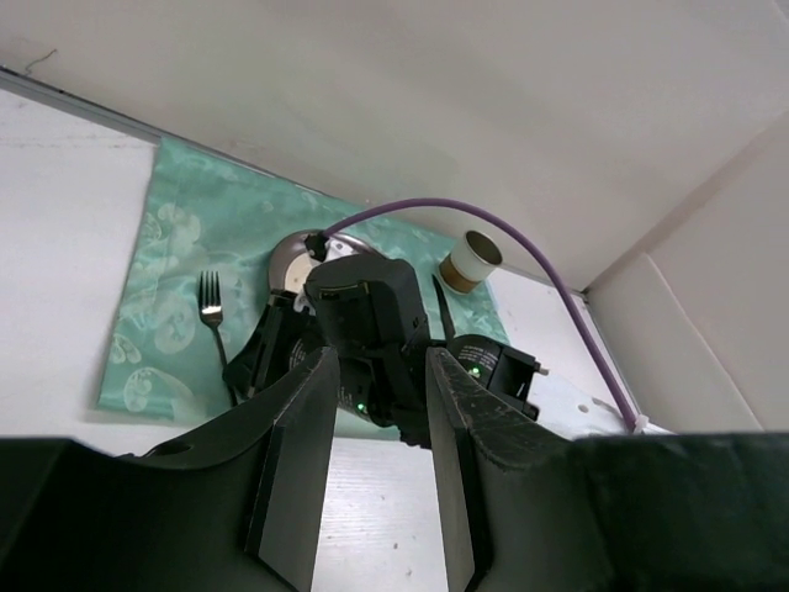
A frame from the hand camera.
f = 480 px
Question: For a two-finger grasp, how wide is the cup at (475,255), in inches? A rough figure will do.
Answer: 3 inches

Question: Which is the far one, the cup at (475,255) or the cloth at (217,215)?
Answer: the cup

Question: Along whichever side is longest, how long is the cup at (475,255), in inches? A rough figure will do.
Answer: 4 inches

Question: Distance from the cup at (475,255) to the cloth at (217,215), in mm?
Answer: 371 millimetres

